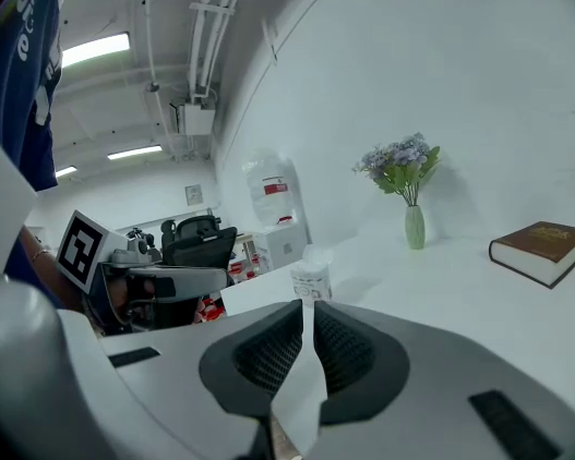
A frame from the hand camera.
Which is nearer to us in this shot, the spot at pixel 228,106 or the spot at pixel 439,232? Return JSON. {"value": "spot at pixel 439,232"}
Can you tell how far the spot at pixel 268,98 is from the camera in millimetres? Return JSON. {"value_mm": 1186}
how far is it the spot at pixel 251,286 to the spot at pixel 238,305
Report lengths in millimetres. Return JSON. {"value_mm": 101}
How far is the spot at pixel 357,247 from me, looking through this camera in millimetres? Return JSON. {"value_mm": 575}
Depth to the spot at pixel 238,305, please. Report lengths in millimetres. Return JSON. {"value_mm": 367}
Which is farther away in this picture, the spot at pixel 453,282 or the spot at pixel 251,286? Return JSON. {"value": "spot at pixel 251,286"}
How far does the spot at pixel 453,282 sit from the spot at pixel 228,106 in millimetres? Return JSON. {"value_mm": 3346}
